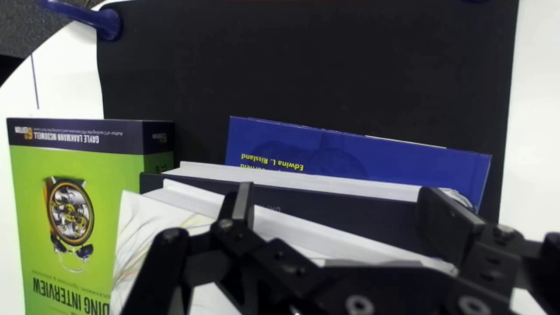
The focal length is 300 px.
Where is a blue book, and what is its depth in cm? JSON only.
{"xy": [376, 152], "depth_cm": 21.0}
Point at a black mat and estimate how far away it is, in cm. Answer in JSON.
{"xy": [306, 66], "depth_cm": 25.5}
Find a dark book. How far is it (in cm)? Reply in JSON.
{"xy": [341, 210], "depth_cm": 17.2}
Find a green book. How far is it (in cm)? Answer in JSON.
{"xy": [79, 171], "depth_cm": 28.9}
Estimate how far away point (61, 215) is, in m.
0.303
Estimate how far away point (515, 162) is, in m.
0.215
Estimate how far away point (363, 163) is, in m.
0.213
